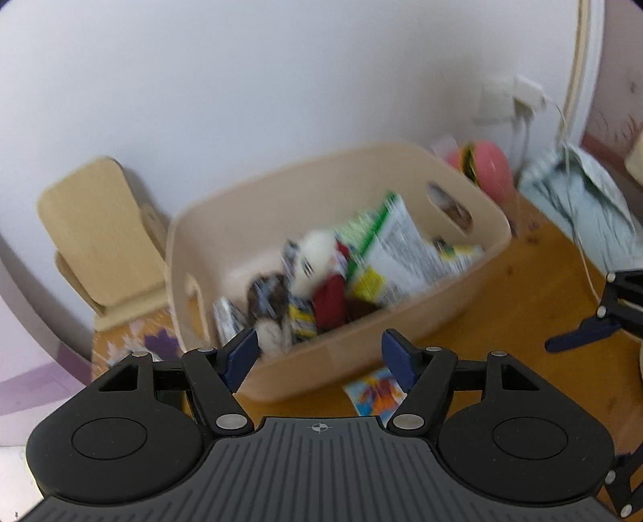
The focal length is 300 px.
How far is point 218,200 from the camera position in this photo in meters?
0.30

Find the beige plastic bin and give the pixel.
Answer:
[478,281]

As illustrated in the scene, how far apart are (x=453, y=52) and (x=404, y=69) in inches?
3.90

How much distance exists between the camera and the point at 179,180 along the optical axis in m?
0.33

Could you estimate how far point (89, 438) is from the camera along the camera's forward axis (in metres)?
0.05

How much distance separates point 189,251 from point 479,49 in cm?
52.1

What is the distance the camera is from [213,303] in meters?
0.33

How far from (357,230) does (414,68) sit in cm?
25.6

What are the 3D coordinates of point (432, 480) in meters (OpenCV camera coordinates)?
(0.022, 0.041, 0.045)

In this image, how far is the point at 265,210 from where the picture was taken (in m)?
0.34

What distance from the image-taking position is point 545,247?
0.36 meters

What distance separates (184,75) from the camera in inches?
9.65

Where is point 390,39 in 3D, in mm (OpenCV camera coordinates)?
(90, -298, 293)

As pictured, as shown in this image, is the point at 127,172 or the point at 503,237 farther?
the point at 127,172

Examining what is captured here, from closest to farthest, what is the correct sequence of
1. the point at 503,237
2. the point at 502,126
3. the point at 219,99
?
1. the point at 503,237
2. the point at 219,99
3. the point at 502,126

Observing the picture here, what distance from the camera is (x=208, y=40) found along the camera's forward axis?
22.8 centimetres

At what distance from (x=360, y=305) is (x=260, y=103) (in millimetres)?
253

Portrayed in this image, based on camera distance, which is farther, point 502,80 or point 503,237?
point 502,80
